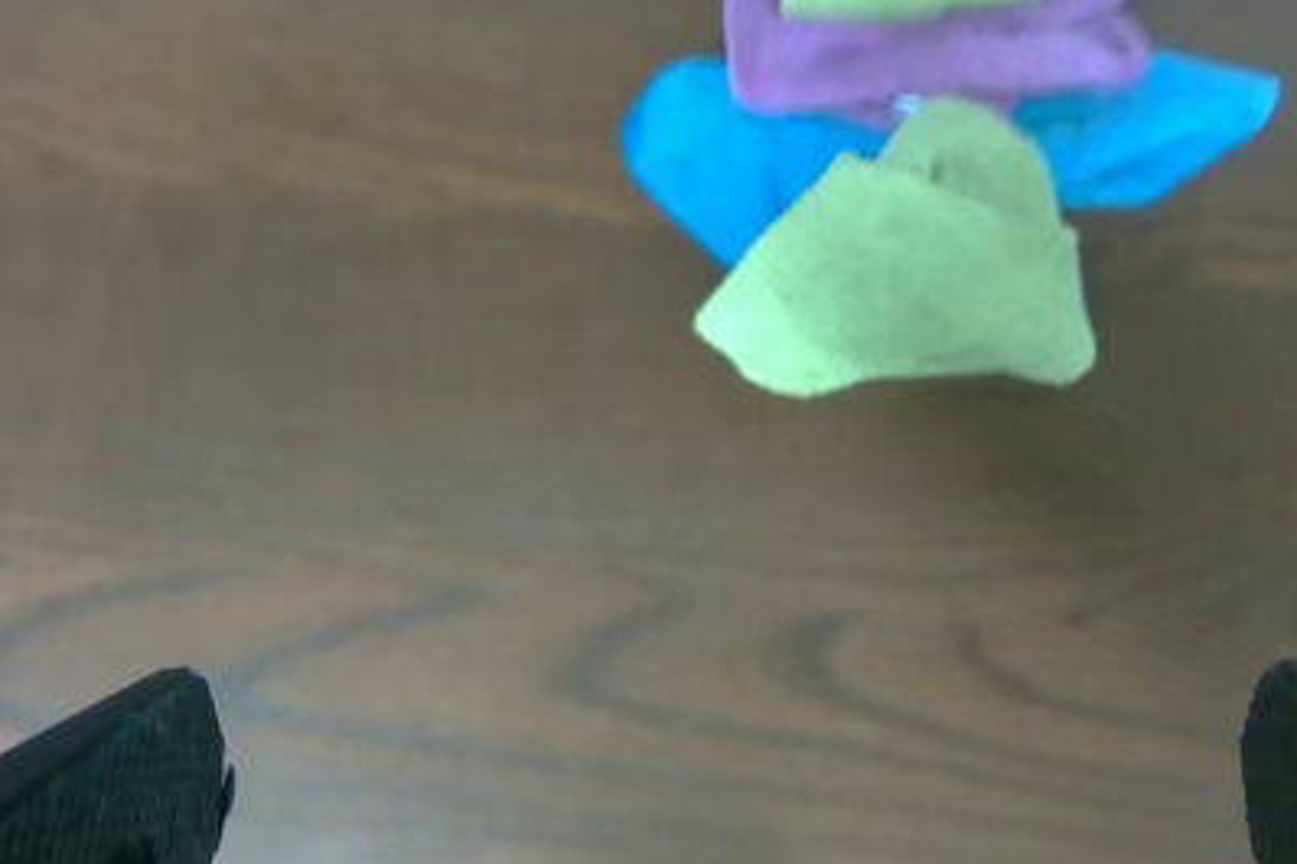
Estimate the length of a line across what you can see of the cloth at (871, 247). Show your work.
Physical span ≈ 13.3 cm
Edges: (750, 254), (1073, 237)
Span in the image = √((1073 − 750)² + (254 − 237)²) = 323 px
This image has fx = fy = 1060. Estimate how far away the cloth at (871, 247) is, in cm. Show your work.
Distance = focal length × physical span / span in the image = 1060 × 13.3 / 323 = 43.6 cm
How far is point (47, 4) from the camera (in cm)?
51.8
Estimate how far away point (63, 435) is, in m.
0.45
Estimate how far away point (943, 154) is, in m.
0.46
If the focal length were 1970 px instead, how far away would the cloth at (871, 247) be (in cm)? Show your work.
Distance = focal length × physical span / span in the image = 1970 × 13.3 / 323 = 81.1 cm
